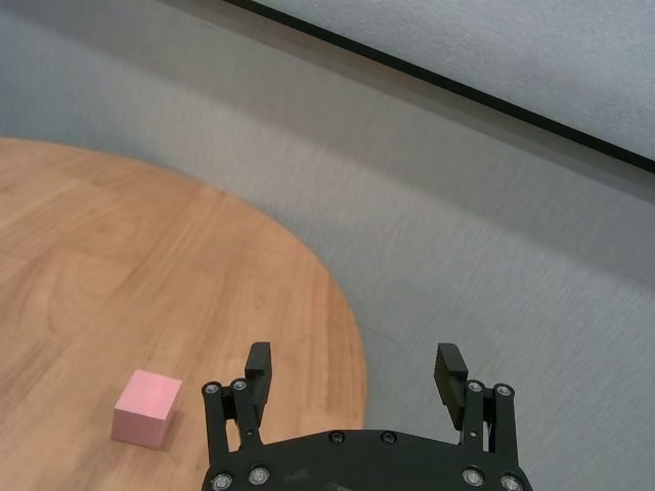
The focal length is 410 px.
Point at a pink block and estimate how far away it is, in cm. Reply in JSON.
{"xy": [144, 406], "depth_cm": 23.7}
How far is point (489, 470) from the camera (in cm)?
10.1
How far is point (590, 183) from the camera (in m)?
0.464
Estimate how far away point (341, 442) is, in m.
0.110
